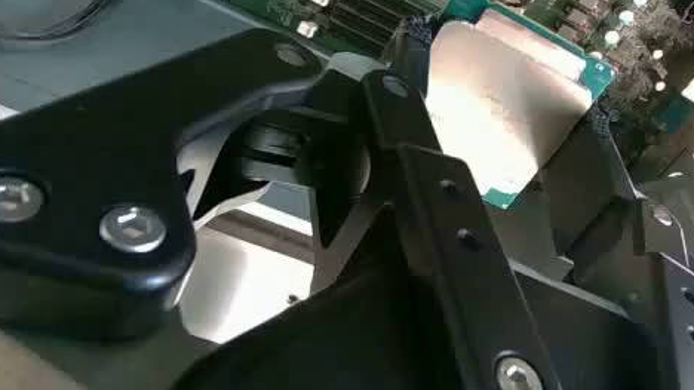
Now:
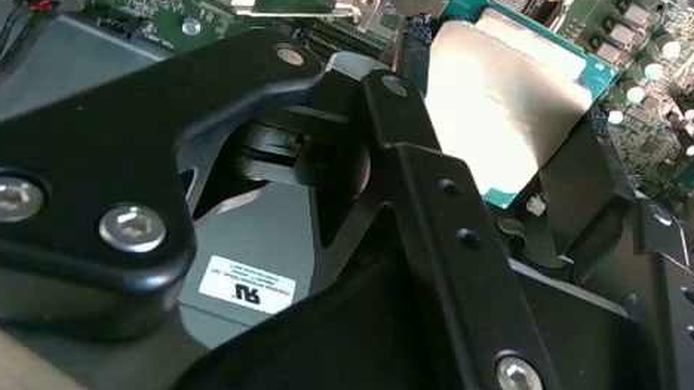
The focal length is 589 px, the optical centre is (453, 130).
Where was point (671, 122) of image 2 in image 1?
[643, 63]
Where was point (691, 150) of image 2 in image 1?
[660, 86]
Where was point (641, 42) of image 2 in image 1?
out of view
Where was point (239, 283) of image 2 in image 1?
hidden
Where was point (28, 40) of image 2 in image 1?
out of view
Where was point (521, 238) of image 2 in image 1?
hidden
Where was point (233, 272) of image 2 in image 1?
hidden
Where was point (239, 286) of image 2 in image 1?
hidden
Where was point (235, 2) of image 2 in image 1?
out of view
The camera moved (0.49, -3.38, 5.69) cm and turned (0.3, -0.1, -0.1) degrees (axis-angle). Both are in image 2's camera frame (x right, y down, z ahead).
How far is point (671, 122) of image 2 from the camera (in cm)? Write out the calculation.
Same point in image 1: (643, 63)
Lens distortion: small
Without the rotation = (643, 63) rotated by (-0.3, 0.1, 0.1) degrees = (644, 66)
Parallax in y = 66 − 122 = -56 px
Pixels from centre = 66 − 130 = -64 px
Depth = (focal length × move down − pixels from centre × move ahead) ÷ parallax = (589 × (-3.38) − (-64) × 5.69) ÷ (-56) = (-1990.82 − (-364.16)) ÷ (-56) = -1626.66 ÷ (-56) = 29.0 cm
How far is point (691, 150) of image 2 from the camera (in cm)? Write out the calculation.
Same point in image 1: (660, 86)
Lens distortion: small
Without the rotation = (660, 86) rotated by (-0.3, 0.1, 0.1) degrees = (661, 89)
Parallax in y = 89 − 150 = -61 px
Pixels from centre = 89 − 130 = -41 px
Depth = (focal length × move down − pixels from centre × move ahead) ÷ parallax = (589 × (-3.38) − (-41) × 5.69) ÷ (-61) = (-1990.82 − (-233.29)) ÷ (-61) = -1757.53 ÷ (-61) = 28.8 cm
